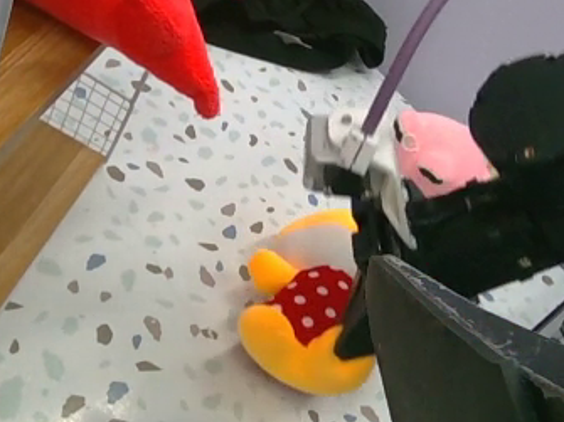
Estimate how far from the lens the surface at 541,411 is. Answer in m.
about 0.078 m
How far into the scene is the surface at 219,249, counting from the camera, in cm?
about 56.8 cm
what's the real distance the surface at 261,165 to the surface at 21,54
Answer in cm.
about 45.2 cm
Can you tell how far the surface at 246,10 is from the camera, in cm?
about 78.2 cm
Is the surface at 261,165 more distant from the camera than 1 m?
no
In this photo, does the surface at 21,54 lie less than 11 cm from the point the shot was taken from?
no
